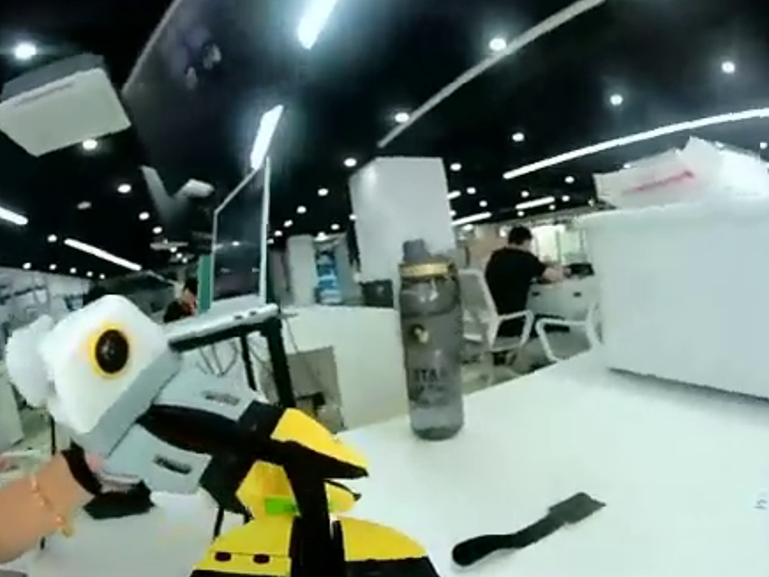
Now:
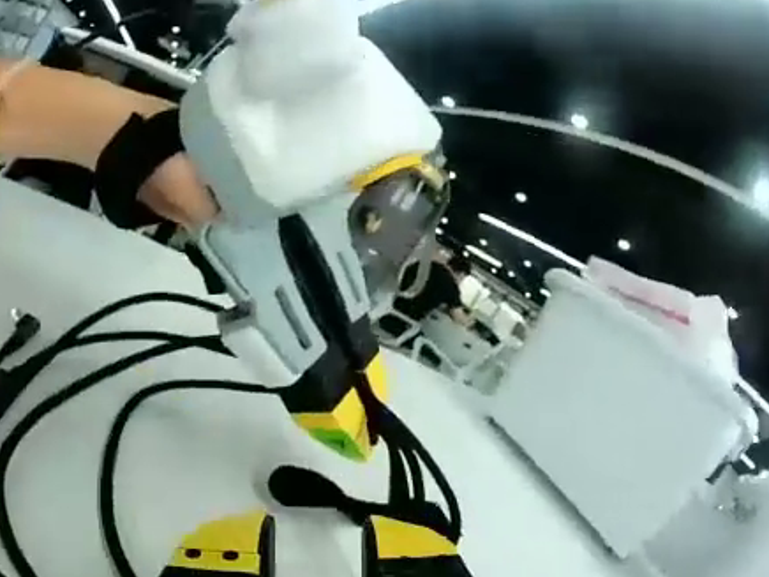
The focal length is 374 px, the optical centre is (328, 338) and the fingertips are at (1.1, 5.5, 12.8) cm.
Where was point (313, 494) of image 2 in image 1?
[480, 551]
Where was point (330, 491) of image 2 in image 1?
[488, 542]
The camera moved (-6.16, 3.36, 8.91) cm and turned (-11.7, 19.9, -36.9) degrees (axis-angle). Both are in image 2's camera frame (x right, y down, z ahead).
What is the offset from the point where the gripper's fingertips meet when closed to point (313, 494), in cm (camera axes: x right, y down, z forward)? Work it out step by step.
In image 1: (480, 551)
Lens distortion: significant, but it mostly cancels in the depth
With the camera's turn undone = (480, 551) rotated by (11.7, -19.9, 36.9) degrees = (227, 464)
Shift in x = 227 - 313 = -86 px
Pixels from centre = 227 - 328 = -101 px
Depth = (focal length * move right - pixels from centre * move ahead) / shift = (374 * (-6.16) - (-101) * 8.91) / (-86) = (-2303.84 - (-899.91)) / (-86) = -1403.93 / (-86) = 16.3 cm
Right of the camera ~ -0.7 cm
Down from the camera ~ 7.3 cm
Offset = (right, down, depth) - fingertips = (-0.7, 7.3, 16.3) - (1.1, 5.5, 12.8) = (-1.8, 1.8, 3.5) cm
Between the fingers? no
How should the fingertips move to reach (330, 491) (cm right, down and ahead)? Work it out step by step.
In image 1: (488, 542)
Lens distortion: significant, but it mostly cancels in the depth
With the camera's turn undone = (488, 542) rotated by (11.7, -19.9, 36.9) degrees = (238, 461)
Shift in x = 238 - 330 = -92 px
Pixels from centre = 238 - 328 = -90 px
Depth = (focal length * move right - pixels from centre * move ahead) / shift = (374 * (-6.16) - (-90) * 8.91) / (-92) = (-2303.84 - (-801.9)) / (-92) = -1501.94 / (-92) = 16.3 cm
Right of the camera ~ 0.1 cm
Down from the camera ~ 7.1 cm
Offset = (right, down, depth) - fingertips = (0.1, 7.1, 16.3) - (1.1, 5.5, 12.8) = (-1.0, 1.6, 3.5) cm
Between the fingers? no
